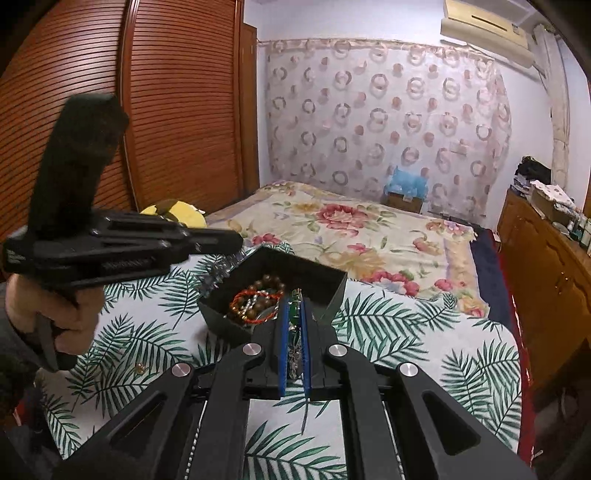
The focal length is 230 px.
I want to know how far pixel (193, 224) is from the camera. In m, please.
About 0.724 metres.
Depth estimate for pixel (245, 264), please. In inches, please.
About 11.6 inches.
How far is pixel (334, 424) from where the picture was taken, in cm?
About 16.5 centimetres.
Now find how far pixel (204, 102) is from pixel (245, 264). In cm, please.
About 106.4 centimetres.
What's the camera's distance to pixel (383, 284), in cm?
About 72.6 centimetres.
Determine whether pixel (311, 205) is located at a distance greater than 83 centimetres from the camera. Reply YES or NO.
YES.
